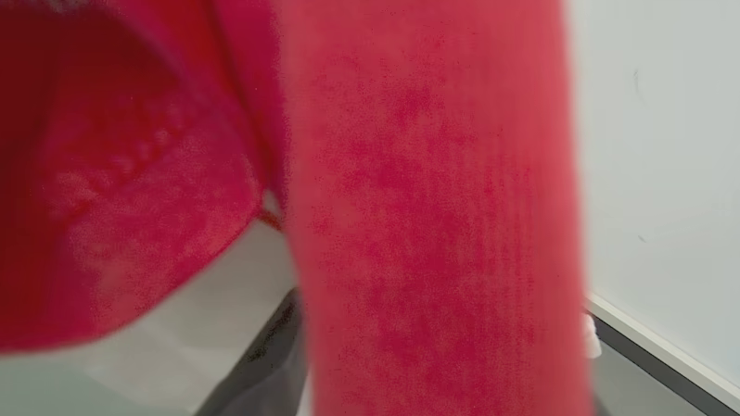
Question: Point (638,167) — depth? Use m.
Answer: 0.536

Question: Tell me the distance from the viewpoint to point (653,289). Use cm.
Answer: 57.5

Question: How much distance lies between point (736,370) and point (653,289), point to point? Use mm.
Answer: 143

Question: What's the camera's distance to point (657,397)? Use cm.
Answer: 54.9

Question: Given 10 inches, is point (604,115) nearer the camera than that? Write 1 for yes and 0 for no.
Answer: 0

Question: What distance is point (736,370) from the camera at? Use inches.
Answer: 19.8

